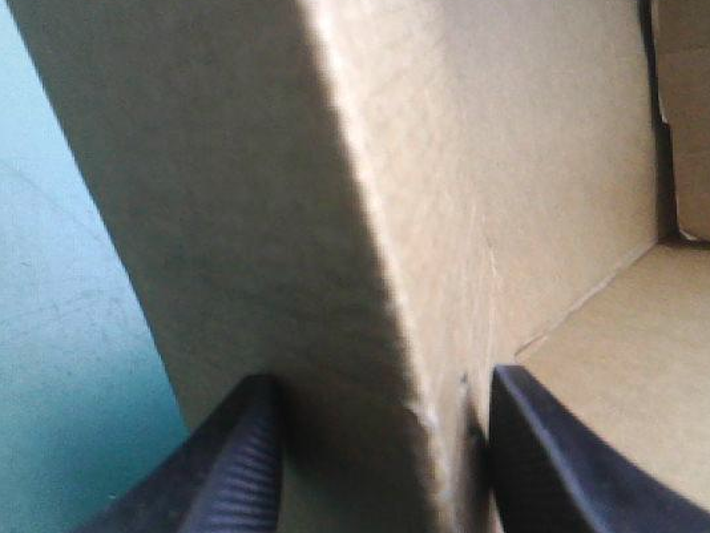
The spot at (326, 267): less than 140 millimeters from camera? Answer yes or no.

yes

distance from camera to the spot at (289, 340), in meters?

0.111 meters

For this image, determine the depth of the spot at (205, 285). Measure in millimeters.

120 millimeters

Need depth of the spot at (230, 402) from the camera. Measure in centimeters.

10.4 centimeters

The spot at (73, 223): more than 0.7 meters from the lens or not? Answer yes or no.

no

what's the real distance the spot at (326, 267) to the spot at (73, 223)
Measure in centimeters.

29.4 centimeters

